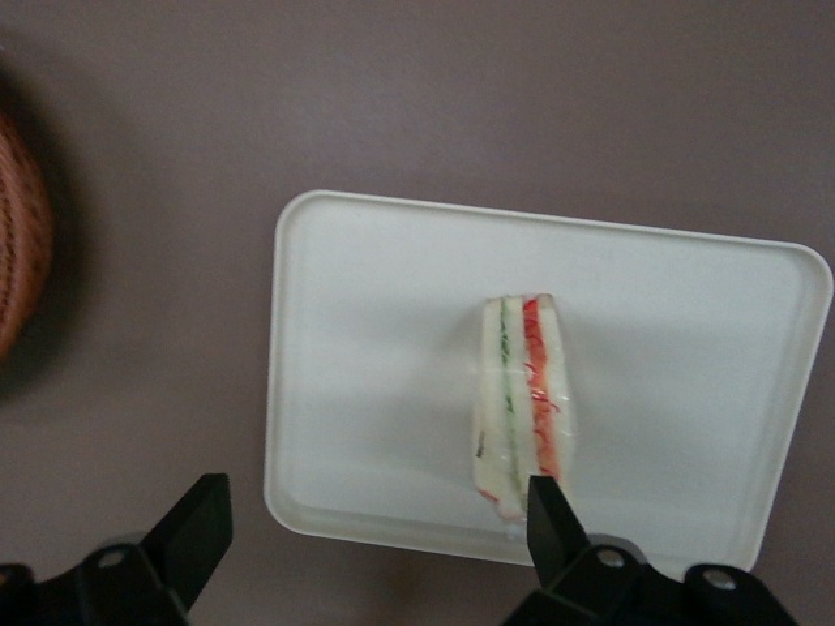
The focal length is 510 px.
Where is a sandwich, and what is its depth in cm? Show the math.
Location: (522, 406)
Edges: (518, 524), (530, 296)
Size in the image = √((530 - 518)² + (524 - 296)²) = 228 px
Real size ≈ 15.1 cm
Depth = focal length × real size / size in the image = 510 × 15.1 / 228 = 33.8 cm
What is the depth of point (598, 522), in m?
0.387
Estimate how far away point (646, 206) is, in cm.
33.9
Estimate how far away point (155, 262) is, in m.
0.373
